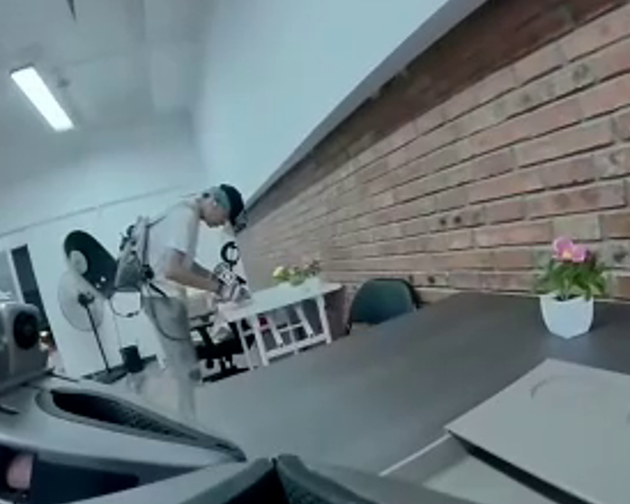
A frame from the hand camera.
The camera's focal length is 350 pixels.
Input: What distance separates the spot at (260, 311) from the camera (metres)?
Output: Approximately 1.60 metres
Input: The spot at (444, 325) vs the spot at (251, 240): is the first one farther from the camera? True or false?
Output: False
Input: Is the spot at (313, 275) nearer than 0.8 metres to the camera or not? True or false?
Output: False
